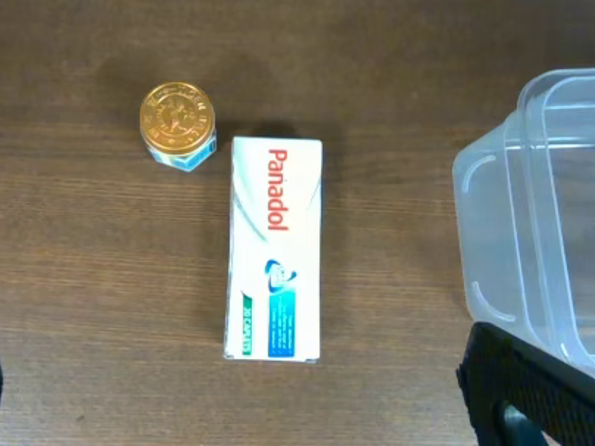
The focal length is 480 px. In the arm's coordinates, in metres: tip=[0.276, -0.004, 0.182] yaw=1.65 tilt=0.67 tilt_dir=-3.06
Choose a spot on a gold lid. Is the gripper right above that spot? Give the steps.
Gold lid: at (177, 114)
Going straight down, the gripper lands at: (233, 311)
Gap right in the picture ≈ -0.030 m
Gap up in the picture ≈ 0.101 m
Picture right, in the arm's axes = (cos(yaw), sin(yaw)) = (cos(1.65), sin(1.65)) = (-0.079, 0.997)
Picture up, in the arm's axes = (-sin(yaw), cos(yaw)) = (-0.997, -0.079)
Move = gap right × picture right + gap up × picture up = -0.030 × (-0.079, 0.997) + 0.101 × (-0.997, -0.079) = (-0.098, -0.038) m
Target = tip + move = (0.276, -0.004) + (-0.098, -0.038) = (0.178, -0.042) m
Distance to move = √((-0.098)² + (-0.038)²) = 0.105 m
Lined up (within 0.02 m)? 0.105 ≥ 0.02, so no
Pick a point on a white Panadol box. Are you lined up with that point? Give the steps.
White Panadol box: at (271, 328)
Going straight down, the gripper lands at: (233, 311)
Gap right in the picture ≈ 0.020 m
Gap up in the picture ≈ -0.010 m
Picture right, in the arm's axes = (cos(yaw), sin(yaw)) = (cos(1.65), sin(1.65)) = (-0.079, 0.997)
Picture up, in the arm's axes = (-sin(yaw), cos(yaw)) = (-0.997, -0.079)
Move = gap right × picture right + gap up × picture up = 0.020 × (-0.079, 0.997) + (-0.010) × (-0.997, -0.079) = (0.008, 0.021) m
Target = tip + move = (0.276, -0.004) + (0.008, 0.021) = (0.284, 0.017) m
Distance to move = √(0.008² + 0.021²) = 0.022 m
Lined up (within 0.02 m)? 0.022 ≥ 0.02, so no
